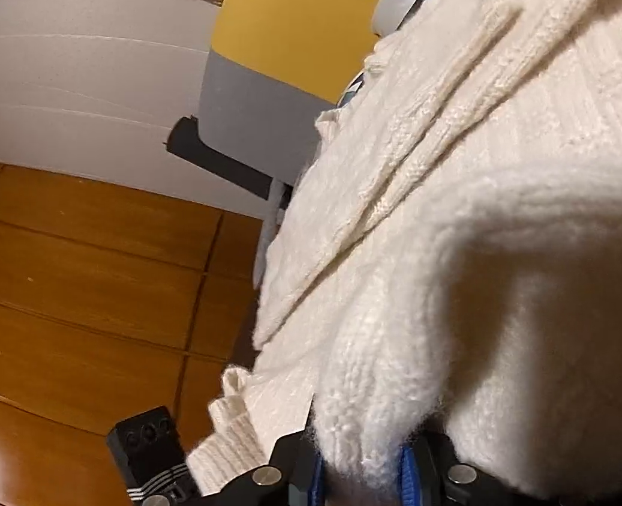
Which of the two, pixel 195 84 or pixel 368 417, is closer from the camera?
pixel 368 417

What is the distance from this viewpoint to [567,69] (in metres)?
0.089

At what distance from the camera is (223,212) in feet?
6.135

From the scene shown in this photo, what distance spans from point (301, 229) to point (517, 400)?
264mm

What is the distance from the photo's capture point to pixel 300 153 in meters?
1.198

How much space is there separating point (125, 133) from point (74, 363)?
100.8 centimetres

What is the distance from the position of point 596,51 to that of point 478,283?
0.287 feet

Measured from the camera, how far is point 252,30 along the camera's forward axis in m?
0.919

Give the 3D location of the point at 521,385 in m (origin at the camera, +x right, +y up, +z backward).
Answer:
(0.052, -0.032, -0.077)

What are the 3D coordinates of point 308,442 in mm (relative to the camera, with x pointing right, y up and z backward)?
(-2, -51, -92)

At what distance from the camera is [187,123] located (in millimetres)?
1395

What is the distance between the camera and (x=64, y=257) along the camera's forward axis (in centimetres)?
140.5

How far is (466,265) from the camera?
0.080 meters

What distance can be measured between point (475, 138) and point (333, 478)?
133mm

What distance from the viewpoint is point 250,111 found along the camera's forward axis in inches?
44.52

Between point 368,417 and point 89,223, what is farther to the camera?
point 89,223

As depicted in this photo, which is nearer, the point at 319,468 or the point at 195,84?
the point at 319,468

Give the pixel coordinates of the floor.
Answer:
(35,282)
